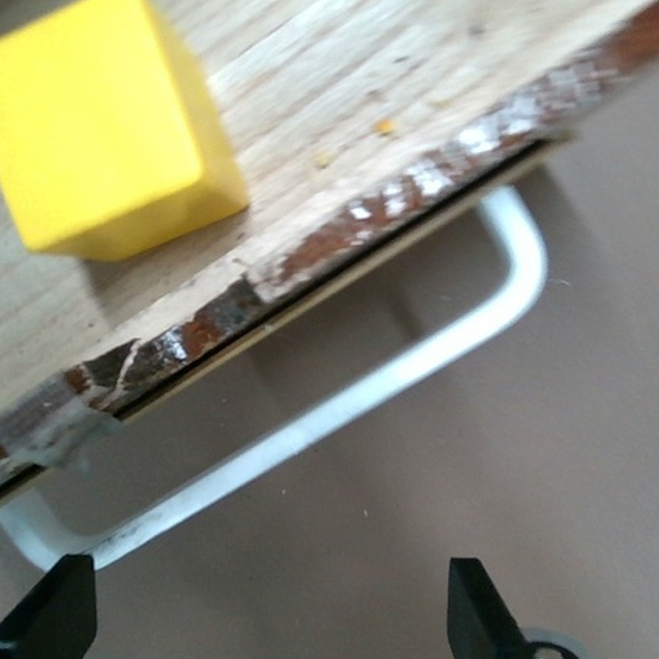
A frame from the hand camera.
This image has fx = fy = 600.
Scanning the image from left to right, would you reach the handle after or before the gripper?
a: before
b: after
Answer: b
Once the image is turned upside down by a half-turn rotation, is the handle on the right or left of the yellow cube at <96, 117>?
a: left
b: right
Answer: a
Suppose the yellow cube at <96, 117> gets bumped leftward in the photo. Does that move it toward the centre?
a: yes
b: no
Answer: b
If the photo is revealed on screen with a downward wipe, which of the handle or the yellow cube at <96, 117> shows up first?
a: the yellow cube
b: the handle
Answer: a
